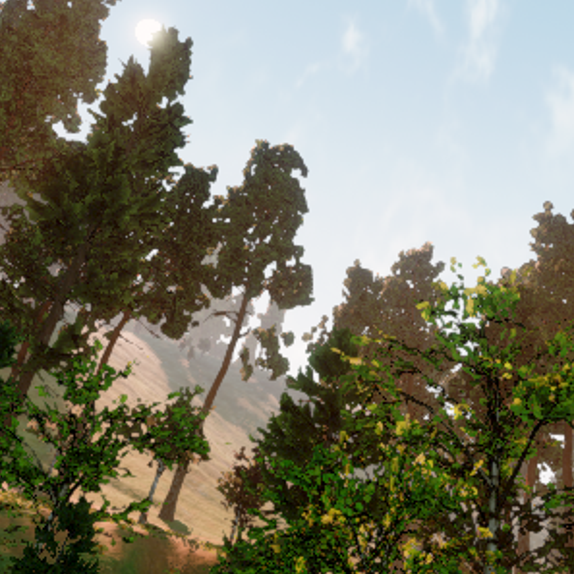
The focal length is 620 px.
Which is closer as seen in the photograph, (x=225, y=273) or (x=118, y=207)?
(x=118, y=207)

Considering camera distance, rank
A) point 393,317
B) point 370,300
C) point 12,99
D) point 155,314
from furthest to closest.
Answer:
1. point 393,317
2. point 370,300
3. point 155,314
4. point 12,99

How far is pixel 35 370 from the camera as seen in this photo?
39.4 m

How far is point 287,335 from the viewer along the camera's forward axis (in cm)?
5237

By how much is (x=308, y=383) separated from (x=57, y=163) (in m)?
21.4

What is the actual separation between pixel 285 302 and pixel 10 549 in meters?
27.2

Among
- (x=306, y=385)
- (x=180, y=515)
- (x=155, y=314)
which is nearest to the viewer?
(x=306, y=385)

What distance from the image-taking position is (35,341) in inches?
1468

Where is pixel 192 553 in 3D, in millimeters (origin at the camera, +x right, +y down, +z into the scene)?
(-4302, 12554, 33816)

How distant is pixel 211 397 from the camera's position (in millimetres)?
49186

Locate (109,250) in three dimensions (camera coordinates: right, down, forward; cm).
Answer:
(-1155, -292, 4324)

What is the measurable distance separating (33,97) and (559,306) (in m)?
45.2

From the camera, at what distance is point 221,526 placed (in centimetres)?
5420

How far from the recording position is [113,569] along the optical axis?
99.1 ft

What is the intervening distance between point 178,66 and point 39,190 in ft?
47.2

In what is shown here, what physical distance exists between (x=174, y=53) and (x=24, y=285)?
2039 centimetres

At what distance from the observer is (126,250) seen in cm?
4335

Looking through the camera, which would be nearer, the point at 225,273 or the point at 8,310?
the point at 8,310

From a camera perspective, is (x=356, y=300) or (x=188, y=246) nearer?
(x=188, y=246)

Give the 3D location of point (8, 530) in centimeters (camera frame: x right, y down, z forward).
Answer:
(-1188, 1017, 3128)

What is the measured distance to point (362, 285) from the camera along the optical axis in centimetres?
5691

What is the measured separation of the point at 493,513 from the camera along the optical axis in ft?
63.4

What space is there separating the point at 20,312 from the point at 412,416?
34.3 m
